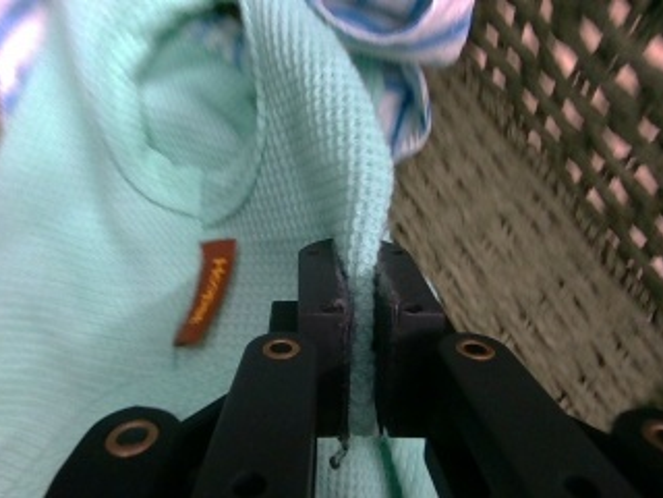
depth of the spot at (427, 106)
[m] 0.151
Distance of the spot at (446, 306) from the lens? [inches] 5.9
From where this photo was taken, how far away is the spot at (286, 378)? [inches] 2.5
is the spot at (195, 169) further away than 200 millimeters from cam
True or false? False.
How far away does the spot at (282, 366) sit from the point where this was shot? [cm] 6.7
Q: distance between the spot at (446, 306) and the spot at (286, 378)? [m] 0.095
